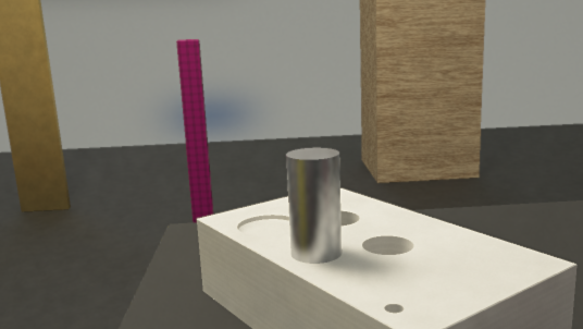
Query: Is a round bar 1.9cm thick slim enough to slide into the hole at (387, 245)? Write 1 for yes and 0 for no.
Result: 1
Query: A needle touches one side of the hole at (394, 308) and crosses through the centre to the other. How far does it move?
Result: About 0.9cm
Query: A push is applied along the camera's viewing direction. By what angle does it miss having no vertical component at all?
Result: About 14 deg
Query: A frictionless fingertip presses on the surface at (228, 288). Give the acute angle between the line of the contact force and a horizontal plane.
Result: About 0 deg
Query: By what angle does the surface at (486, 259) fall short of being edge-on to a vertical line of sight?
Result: About 90 deg
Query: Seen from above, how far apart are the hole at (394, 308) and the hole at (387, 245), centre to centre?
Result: About 7.6cm
